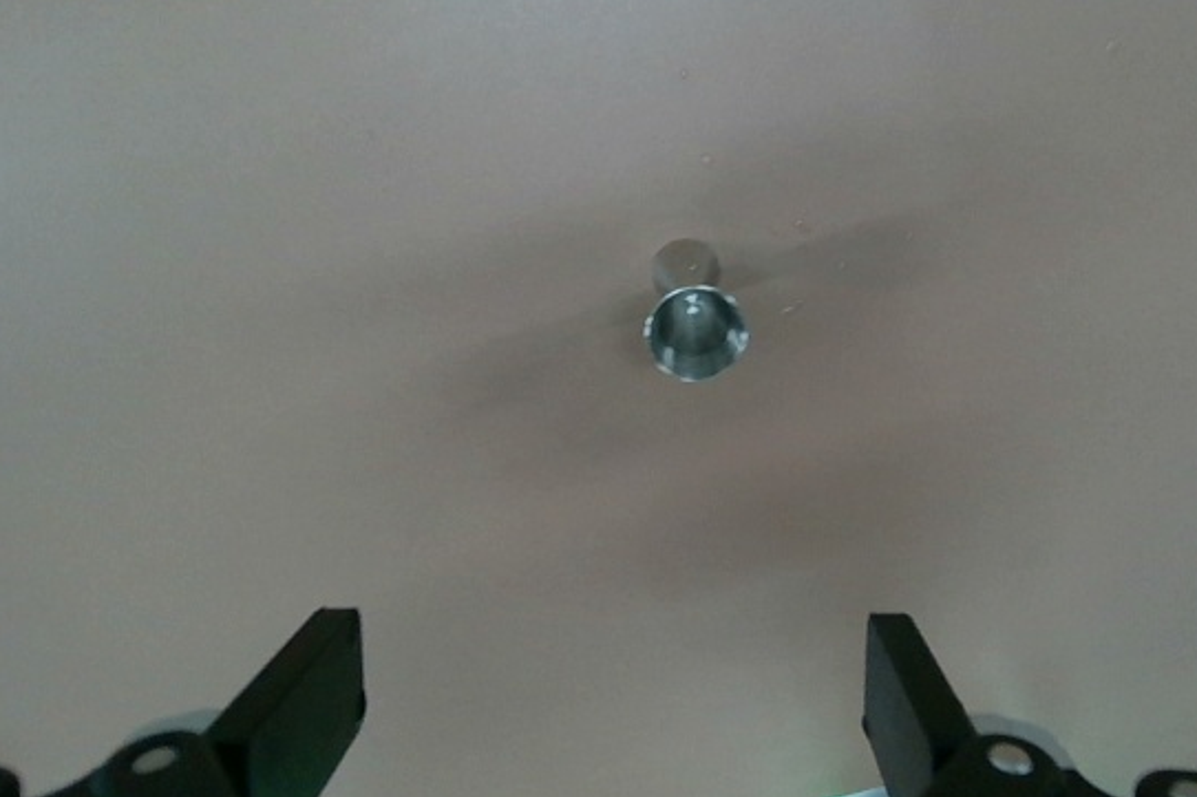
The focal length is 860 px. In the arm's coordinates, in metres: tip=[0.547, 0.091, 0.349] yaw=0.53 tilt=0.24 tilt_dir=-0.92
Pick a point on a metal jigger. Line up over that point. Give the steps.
Metal jigger: pixel (696, 332)
Where the gripper would land: (634, 216)
Gap right in the image ≈ 0.031 m
Gap up in the image ≈ -0.039 m
Image right, in the arm's axes = (cos(yaw), sin(yaw)) = (cos(0.53), sin(0.53)) = (0.863, 0.506)
Image up, in the arm's axes = (-sin(yaw), cos(yaw)) = (-0.506, 0.863)
Move = gap right · image right + gap up · image up = 0.031 · (0.863, 0.506) + (-0.039) · (-0.506, 0.863) = (0.046, -0.018) m
Goal = tip + move = (0.547, 0.091) + (0.046, -0.018) = (0.593, 0.073) m
Length of the move = √(0.046² + (-0.018)²) = 0.049 m
Lined up before the move (within 0.02 m)? 0.049 ≥ 0.02, so no
